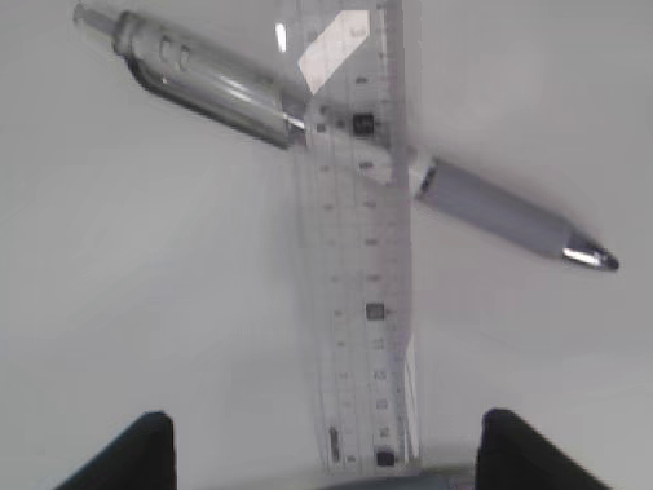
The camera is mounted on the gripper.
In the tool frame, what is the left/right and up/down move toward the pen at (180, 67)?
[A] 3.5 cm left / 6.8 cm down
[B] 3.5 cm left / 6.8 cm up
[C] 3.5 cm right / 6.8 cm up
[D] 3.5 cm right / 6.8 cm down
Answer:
B
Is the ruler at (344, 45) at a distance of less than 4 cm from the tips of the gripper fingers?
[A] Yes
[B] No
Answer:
B
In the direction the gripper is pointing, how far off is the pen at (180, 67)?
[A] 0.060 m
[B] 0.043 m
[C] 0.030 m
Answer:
A
